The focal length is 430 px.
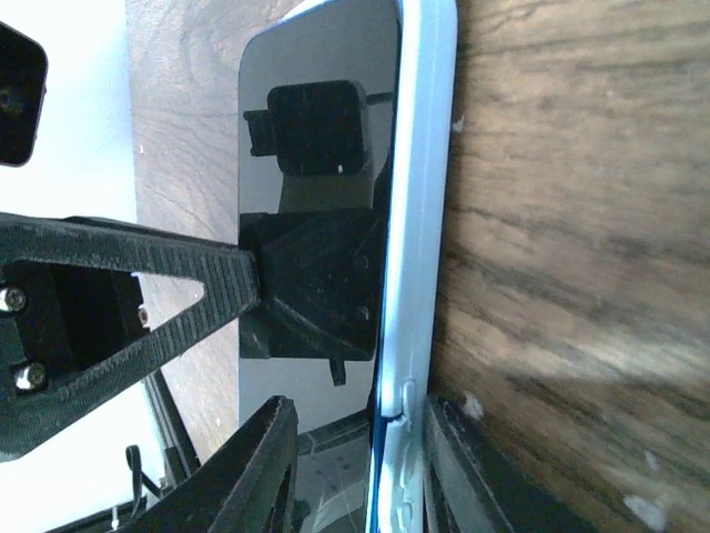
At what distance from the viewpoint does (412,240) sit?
8.6 centimetres

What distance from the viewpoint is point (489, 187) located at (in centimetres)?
8.0

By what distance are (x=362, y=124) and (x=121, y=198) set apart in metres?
0.49

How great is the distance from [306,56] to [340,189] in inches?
1.33

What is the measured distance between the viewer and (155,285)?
0.40 meters

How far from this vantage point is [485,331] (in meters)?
0.08

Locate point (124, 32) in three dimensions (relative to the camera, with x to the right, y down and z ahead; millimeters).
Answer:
(-222, -227, 416)

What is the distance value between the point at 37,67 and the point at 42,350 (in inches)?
3.73

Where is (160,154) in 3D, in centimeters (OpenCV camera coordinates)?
(-14.5, -8.4, 32.5)

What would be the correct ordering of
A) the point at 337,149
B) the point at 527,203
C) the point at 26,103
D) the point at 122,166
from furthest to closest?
the point at 122,166 > the point at 26,103 > the point at 337,149 > the point at 527,203

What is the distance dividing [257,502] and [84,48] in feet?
1.70

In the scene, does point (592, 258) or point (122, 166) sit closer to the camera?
point (592, 258)

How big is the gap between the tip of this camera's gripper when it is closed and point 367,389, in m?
0.007

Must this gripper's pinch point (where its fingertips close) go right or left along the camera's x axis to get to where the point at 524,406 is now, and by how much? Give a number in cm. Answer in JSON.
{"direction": "right", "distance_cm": 3.0}

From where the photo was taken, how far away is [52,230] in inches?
4.38

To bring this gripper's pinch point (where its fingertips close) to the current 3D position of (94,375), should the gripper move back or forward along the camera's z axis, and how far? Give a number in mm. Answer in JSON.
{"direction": "forward", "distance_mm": 21}

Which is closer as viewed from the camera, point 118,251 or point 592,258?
point 592,258

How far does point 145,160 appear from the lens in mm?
376

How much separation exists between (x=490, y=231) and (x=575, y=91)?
1.05 inches

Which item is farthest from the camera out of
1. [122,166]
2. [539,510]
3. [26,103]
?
[122,166]

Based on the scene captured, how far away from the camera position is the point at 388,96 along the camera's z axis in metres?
0.09

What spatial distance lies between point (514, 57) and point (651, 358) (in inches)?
2.06

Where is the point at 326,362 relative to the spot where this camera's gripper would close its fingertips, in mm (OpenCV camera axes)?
(-8, -11, 11)

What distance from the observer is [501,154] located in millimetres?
77

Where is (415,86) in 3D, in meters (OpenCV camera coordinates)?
(0.012, -0.034, 0.081)

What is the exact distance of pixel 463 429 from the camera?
7.5 centimetres

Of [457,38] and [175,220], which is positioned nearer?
[457,38]
